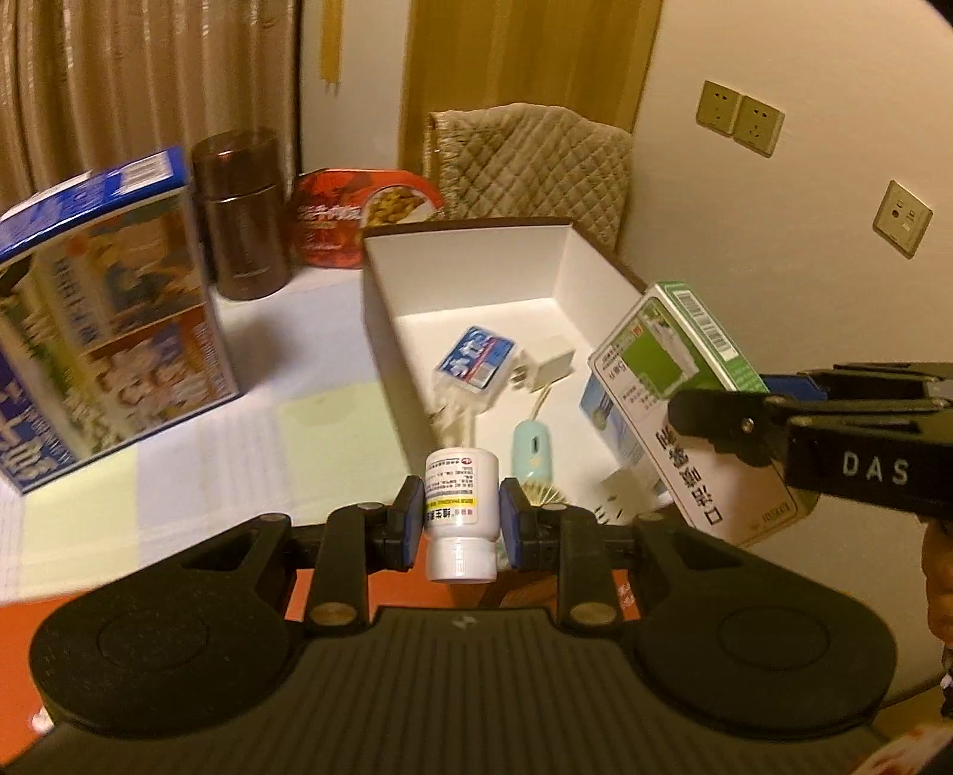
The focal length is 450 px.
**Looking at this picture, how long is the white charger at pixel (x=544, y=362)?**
6.7 cm.

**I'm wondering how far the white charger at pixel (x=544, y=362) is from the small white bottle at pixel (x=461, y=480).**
28.6 cm.

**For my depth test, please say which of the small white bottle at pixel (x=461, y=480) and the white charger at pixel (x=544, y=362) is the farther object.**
The white charger.

